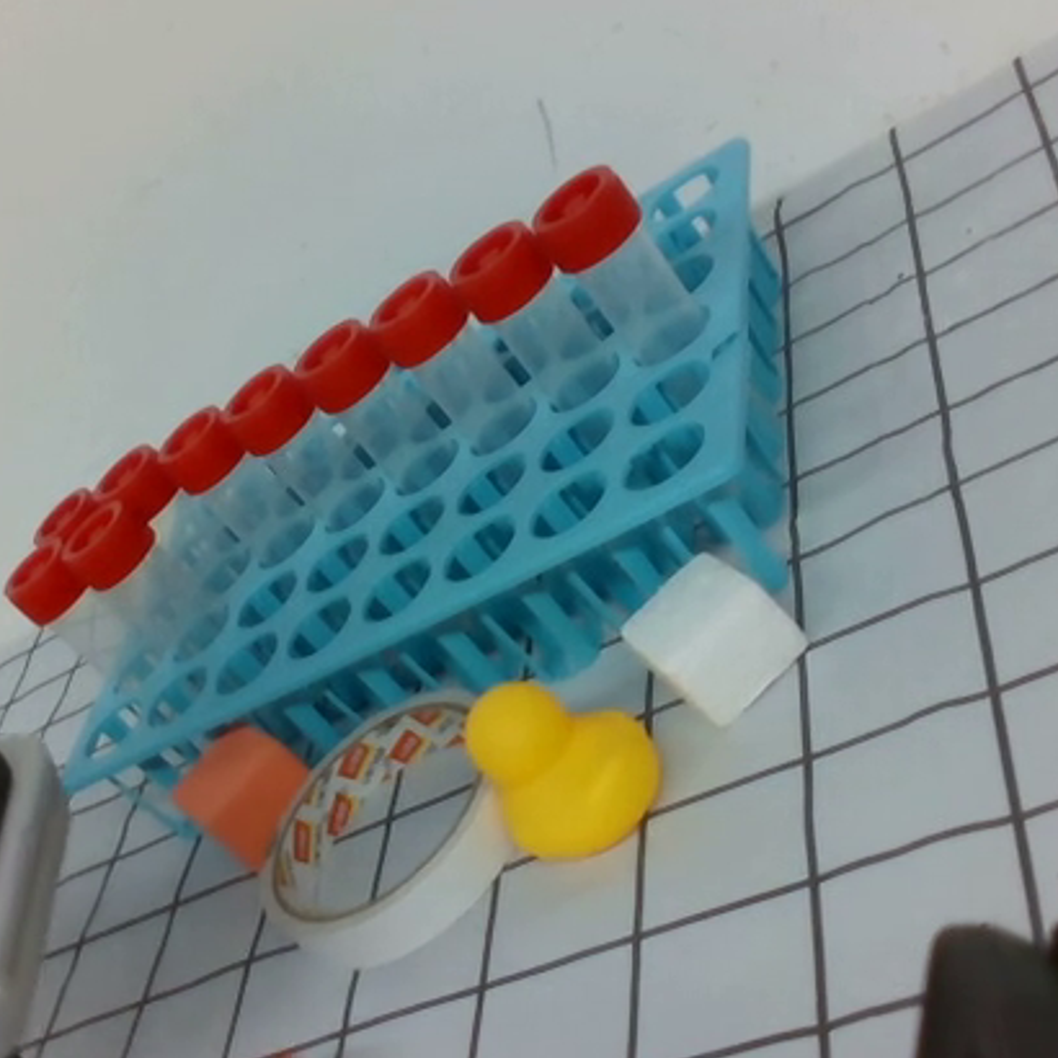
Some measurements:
### Tell me how far it is between the yellow duck at (579, 775) and the red cap at (589, 215).
[A] 26.4 centimeters
[B] 9.2 centimeters
[C] 15.6 centimeters
C

### Tell me how wide the yellow duck is.
[A] 8.5 centimeters
[B] 3.9 centimeters
B

### check: width of the red cap at (589, 215) < 4 centimeters?
[A] No
[B] Yes
B

### How far off is the red cap at (589, 215) from whoever took this picture?
[A] 24.3 centimeters
[B] 134.3 centimeters
[C] 43.0 centimeters
[D] 76.0 centimeters
C

